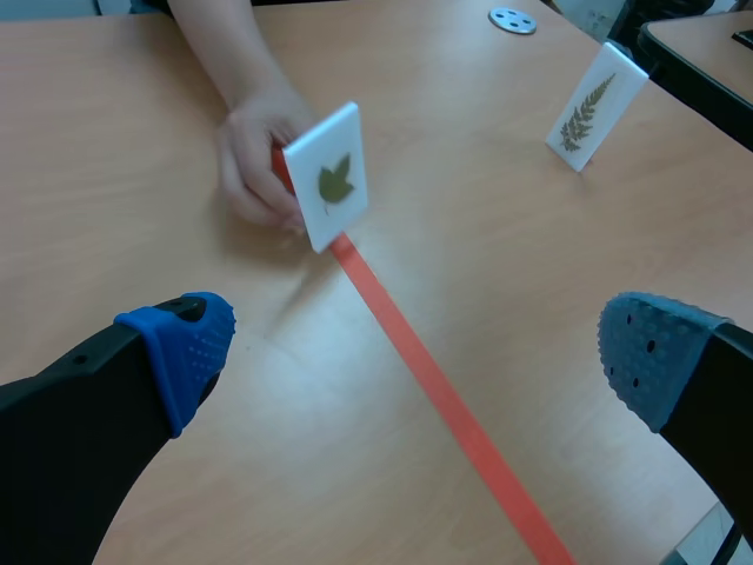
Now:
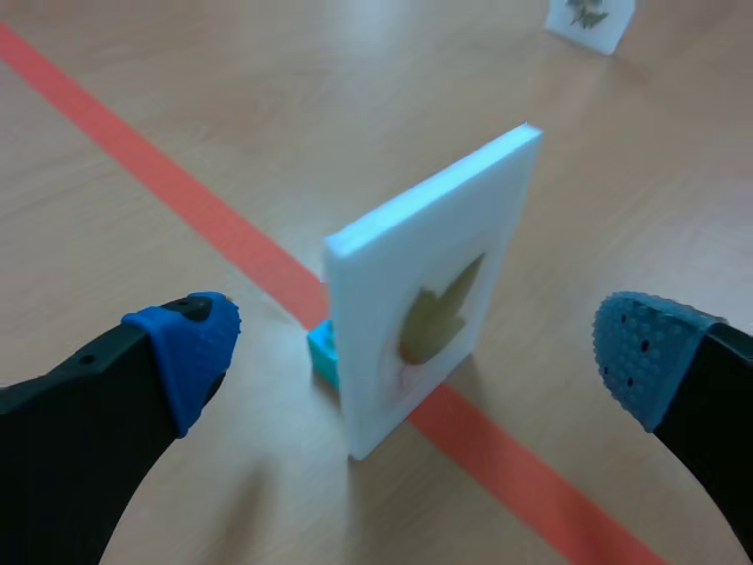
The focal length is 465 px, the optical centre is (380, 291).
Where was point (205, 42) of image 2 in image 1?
[336, 99]
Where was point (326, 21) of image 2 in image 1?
[410, 103]
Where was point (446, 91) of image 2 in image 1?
[465, 168]
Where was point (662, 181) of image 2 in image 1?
[564, 255]
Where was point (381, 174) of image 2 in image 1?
[411, 207]
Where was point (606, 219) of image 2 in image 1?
[520, 265]
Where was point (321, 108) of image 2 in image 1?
[391, 160]
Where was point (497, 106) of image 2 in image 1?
[490, 186]
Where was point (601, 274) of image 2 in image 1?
[503, 290]
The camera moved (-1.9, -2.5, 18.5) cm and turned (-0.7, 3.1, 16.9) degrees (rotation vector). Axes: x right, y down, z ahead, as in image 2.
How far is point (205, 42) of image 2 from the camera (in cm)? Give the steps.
Same point in image 1: (336, 99)
Lens distortion: small
Without the rotation = (336, 99) rotated by (0.7, -3.1, -16.9) degrees = (255, 116)
Disparity in y = 116 - 42 = 74 px
Pixels from centre = 116 - 291 = -175 px
Depth = (focal length * move down - pixels from centre * move ahead) / disparity = (465 * (-2.5) - (-175) * 18.5) / 74 = (-1162.5 - (-3237.5)) / 74 = 2075 / 74 = 28.0 cm
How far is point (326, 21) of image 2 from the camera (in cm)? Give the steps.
Same point in image 1: (410, 103)
Lens distortion: small
Without the rotation = (410, 103) rotated by (0.7, -3.1, -16.9) degrees = (328, 99)
Disparity in y = 99 - 21 = 78 px
Pixels from centre = 99 - 291 = -192 px
Depth = (focal length * move down - pixels from centre * move ahead) / disparity = (465 * (-2.5) - (-192) * 18.5) / 78 = (-1162.5 - (-3552)) / 78 = 2389.5 / 78 = 30.6 cm
